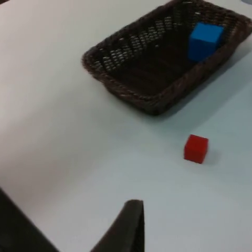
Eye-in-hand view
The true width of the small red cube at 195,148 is 3.3 cm.
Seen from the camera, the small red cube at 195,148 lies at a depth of 45.3 cm.
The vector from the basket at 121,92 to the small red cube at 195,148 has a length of 14.8 cm.
